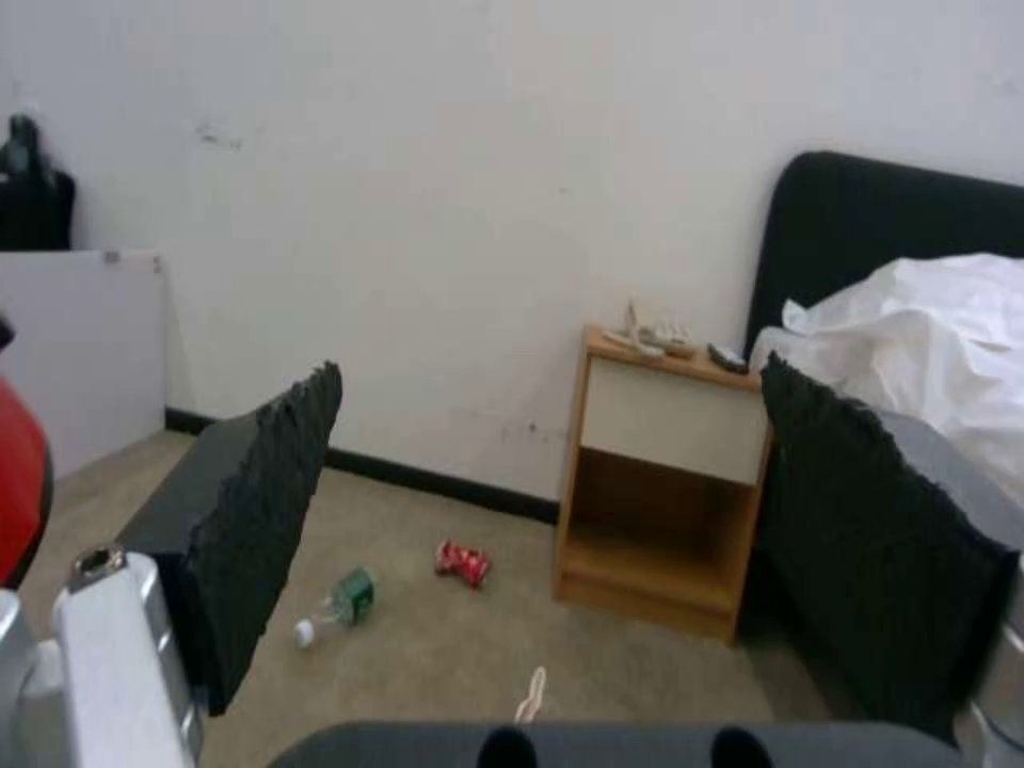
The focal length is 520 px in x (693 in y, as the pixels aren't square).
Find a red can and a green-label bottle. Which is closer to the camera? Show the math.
Red can: pixel (464, 560), depth ≈ 117.7 cm
Green-label bottle: pixel (338, 605), depth ≈ 96.2 cm
Compare the depths: 96.2 < 117.7
Closer to the camera: green-label bottle
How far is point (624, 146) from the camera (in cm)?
134.0
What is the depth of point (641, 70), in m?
1.308
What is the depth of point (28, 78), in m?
1.491
